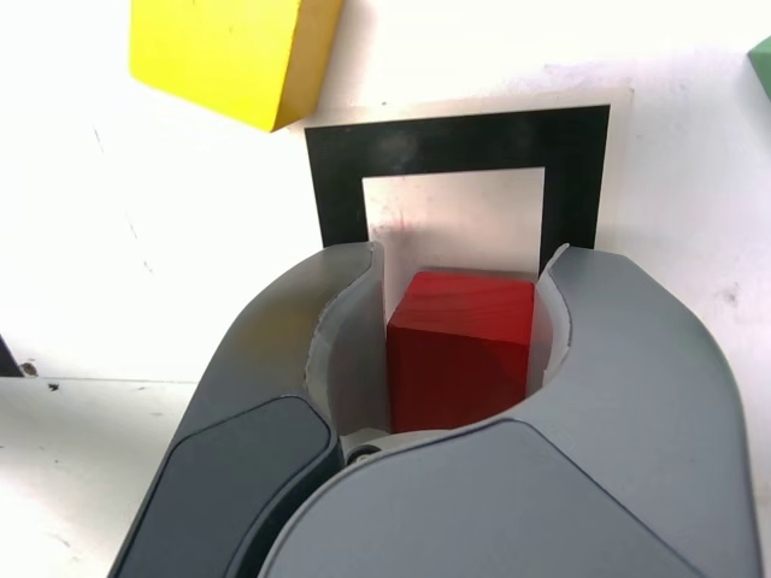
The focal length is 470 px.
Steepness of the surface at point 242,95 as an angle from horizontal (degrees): 1
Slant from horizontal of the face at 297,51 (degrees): 89
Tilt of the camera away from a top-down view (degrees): 29
